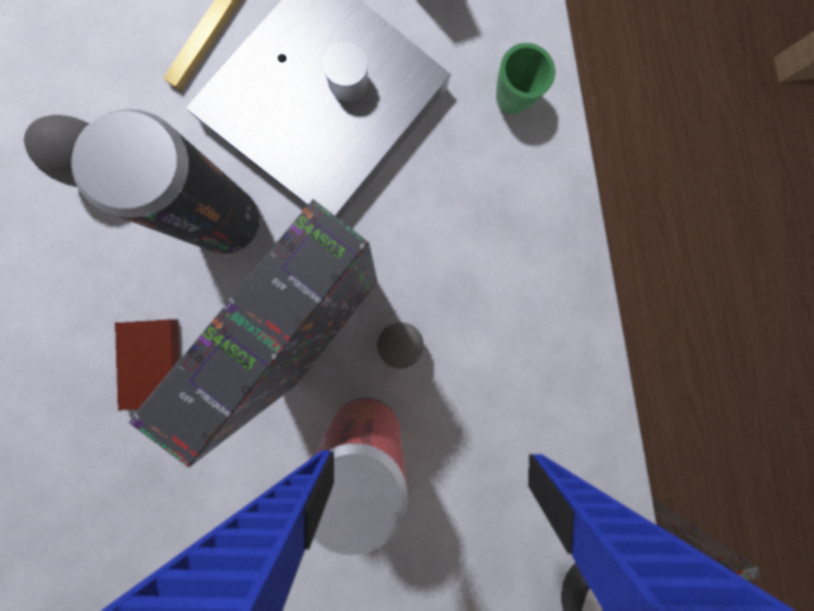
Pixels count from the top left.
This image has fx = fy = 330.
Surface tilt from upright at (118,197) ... 90 degrees
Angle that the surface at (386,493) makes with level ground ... 0 degrees
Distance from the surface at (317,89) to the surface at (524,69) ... 20.2 cm
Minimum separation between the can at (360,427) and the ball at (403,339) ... 3.6 cm
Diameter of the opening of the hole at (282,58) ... 1.0 cm
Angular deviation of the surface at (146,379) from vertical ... 90 degrees
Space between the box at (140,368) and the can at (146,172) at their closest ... 7.0 cm
